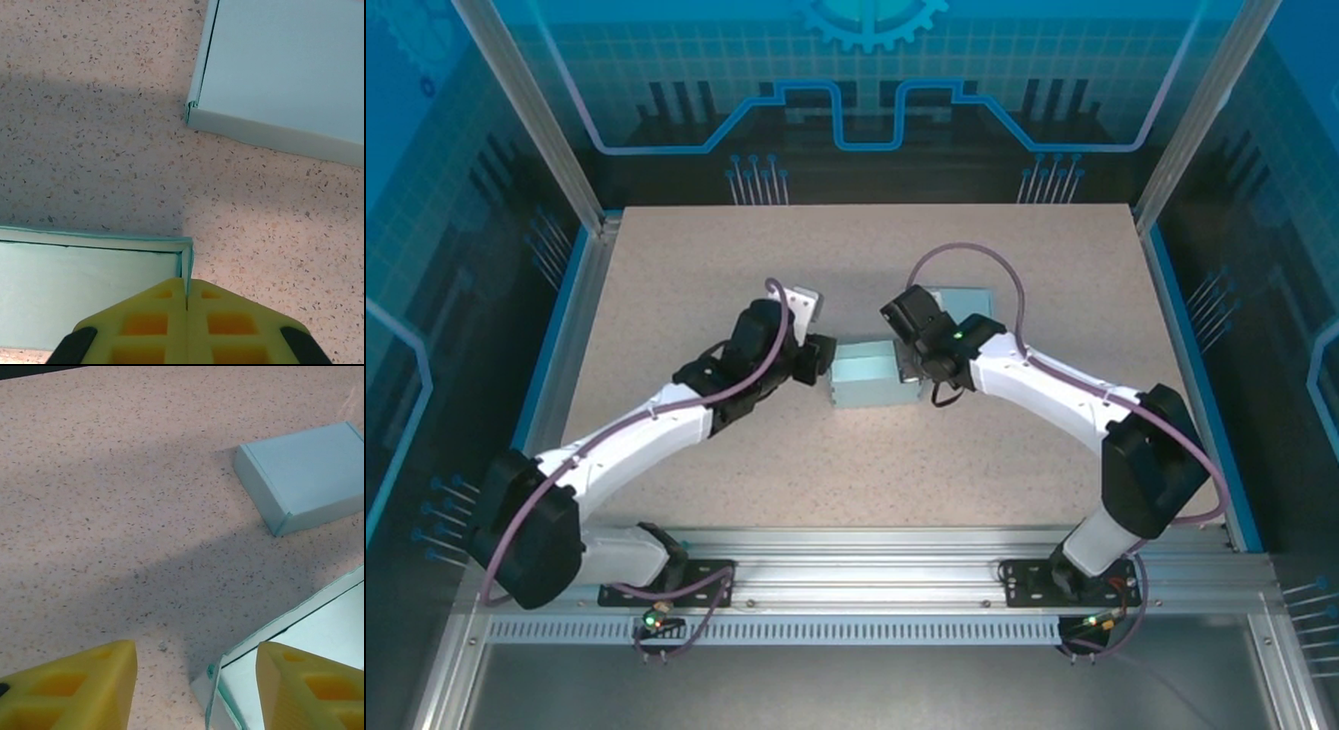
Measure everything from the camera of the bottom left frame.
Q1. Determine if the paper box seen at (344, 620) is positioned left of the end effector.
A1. Nope.

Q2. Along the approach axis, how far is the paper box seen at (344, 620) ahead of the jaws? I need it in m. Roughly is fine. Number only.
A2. 0.07

